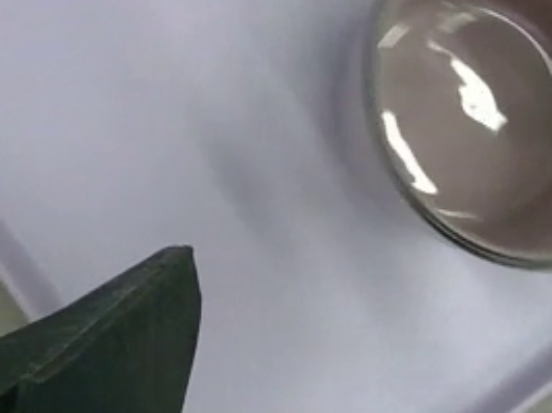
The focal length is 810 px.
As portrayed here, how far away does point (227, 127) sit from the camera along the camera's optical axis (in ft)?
0.877

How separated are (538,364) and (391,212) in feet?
0.241

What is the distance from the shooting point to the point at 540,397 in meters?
0.265

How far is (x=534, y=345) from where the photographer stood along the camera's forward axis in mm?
273

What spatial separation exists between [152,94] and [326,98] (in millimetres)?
56

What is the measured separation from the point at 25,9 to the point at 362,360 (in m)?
0.154

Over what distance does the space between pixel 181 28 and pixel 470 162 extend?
104mm

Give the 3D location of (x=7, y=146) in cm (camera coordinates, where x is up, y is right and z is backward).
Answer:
(1.9, -8.2, -26.5)

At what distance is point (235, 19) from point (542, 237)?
0.397ft

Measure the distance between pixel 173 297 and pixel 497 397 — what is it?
0.557ft

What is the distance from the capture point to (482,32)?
26.5 cm

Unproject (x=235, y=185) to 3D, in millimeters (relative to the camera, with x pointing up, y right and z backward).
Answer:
(7, -12, -268)

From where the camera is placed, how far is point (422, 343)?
27.1 cm

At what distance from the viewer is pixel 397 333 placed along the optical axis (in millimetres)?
271

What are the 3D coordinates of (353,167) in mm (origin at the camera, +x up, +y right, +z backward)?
(13, 26, -269)

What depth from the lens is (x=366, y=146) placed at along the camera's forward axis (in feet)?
0.884

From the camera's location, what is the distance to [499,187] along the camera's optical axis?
0.870 feet

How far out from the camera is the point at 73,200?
0.266 m
